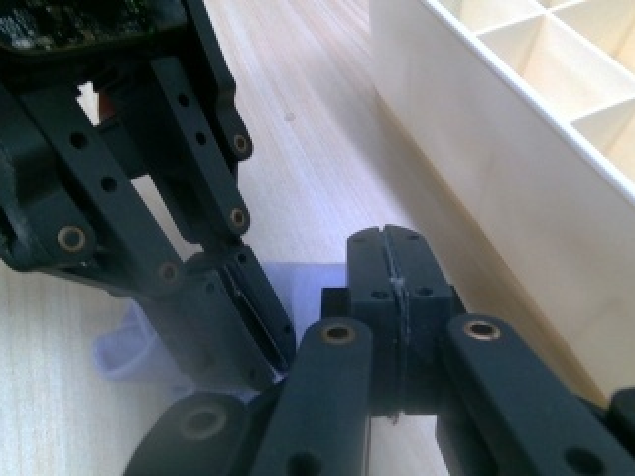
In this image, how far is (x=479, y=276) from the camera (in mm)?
167

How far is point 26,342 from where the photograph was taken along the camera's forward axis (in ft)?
0.565

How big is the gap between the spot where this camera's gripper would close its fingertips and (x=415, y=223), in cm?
7.8

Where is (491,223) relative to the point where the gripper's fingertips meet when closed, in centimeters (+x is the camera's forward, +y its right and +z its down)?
(4.9, 5.0, -1.2)

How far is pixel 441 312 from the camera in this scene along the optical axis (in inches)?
2.71

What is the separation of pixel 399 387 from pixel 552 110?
0.080 metres

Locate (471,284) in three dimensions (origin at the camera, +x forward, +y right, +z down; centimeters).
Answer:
(16.5, 6.0, 1.8)

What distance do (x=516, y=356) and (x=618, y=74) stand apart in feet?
0.496

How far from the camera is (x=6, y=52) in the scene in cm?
7.3

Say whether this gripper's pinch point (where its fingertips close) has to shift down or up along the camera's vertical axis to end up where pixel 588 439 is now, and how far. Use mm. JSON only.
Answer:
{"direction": "down", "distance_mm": 17}

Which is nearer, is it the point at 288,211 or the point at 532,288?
the point at 532,288

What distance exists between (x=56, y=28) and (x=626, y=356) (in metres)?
0.154

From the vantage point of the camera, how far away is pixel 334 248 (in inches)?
7.17

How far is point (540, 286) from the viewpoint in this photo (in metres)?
0.144

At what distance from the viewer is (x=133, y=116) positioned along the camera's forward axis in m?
0.107

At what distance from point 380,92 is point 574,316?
14.3cm

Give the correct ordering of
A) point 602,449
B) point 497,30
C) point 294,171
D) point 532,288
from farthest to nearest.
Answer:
point 294,171 → point 497,30 → point 532,288 → point 602,449

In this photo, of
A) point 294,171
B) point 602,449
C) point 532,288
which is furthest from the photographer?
point 294,171

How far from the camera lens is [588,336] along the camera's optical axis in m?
0.128

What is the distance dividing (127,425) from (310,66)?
199 mm

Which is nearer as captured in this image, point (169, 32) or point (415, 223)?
point (169, 32)

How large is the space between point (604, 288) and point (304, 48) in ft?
0.694

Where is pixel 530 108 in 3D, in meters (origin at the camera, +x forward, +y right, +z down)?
(0.110, 0.056, -0.034)

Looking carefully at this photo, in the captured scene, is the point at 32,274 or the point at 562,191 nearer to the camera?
the point at 562,191

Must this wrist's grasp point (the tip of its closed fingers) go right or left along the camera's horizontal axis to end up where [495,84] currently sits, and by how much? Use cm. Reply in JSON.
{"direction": "right", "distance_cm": 3.5}

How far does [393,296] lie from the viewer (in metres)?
0.069

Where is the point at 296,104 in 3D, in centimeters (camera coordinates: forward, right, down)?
(23.2, -1.1, -7.2)
